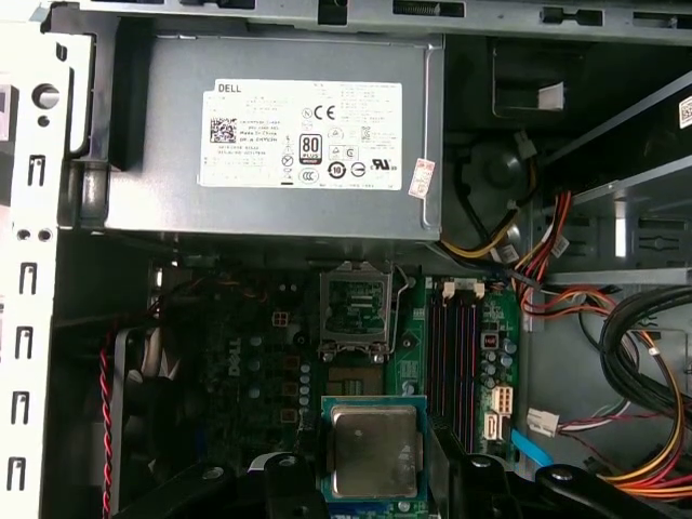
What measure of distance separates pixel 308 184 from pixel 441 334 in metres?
0.18

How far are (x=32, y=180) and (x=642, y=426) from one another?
402 mm

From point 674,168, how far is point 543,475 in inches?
6.45

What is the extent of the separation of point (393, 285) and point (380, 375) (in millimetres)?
64

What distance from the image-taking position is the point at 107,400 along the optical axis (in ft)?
0.50

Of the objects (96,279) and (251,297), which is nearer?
(96,279)

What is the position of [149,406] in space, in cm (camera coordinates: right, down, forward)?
(-8.7, 6.3, 18.9)

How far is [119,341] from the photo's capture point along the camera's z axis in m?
0.16

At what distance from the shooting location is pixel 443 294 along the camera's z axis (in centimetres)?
28.9

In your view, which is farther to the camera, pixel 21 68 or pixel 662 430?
pixel 662 430

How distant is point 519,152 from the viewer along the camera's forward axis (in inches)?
12.28

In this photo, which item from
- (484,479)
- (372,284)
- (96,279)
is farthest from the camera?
(372,284)

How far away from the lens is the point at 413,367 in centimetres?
30.2

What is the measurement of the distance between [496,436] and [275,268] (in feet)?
0.63

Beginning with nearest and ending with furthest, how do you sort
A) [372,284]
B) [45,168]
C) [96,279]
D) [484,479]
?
[484,479] → [45,168] → [96,279] → [372,284]

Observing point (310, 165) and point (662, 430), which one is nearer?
point (310, 165)

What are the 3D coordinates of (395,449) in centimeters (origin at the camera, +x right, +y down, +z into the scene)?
(1.7, 6.3, 14.5)

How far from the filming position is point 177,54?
0.17 m

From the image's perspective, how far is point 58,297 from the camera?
148mm

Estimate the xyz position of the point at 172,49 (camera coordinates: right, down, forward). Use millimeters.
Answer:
(-68, -84, 165)

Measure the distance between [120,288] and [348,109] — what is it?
14.0 cm

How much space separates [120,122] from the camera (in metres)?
0.16

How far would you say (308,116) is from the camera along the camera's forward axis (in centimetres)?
16.5
